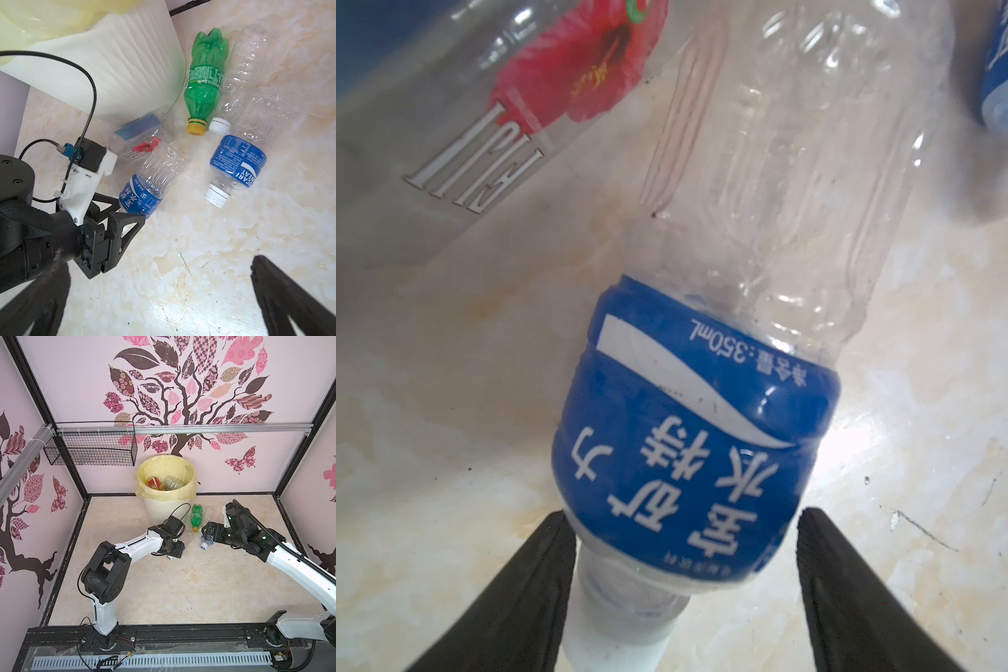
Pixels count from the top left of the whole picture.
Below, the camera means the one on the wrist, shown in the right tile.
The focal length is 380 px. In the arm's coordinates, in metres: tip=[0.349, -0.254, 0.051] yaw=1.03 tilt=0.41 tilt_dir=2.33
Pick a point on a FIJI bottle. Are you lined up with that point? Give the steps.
FIJI bottle: pixel (464, 151)
Going straight down, the gripper lands at: (679, 537)
Gap right in the picture ≈ -0.047 m
Gap up in the picture ≈ 0.085 m
Picture right, in the arm's axes = (cos(yaw), sin(yaw)) = (cos(1.03), sin(1.03)) = (0.515, 0.857)
Picture up, in the arm's axes = (-sin(yaw), cos(yaw)) = (-0.857, 0.515)
Move = gap right * picture right + gap up * picture up = -0.047 * (0.515, 0.857) + 0.085 * (-0.857, 0.515) = (-0.097, 0.003) m
New position = tip + move = (0.349, -0.254) + (-0.097, 0.003) = (0.252, -0.251) m
Length of the move = sqrt((-0.097)^2 + 0.003^2) = 0.097 m
Lined up (within 0.02 m)? 0.097 >= 0.02, so no
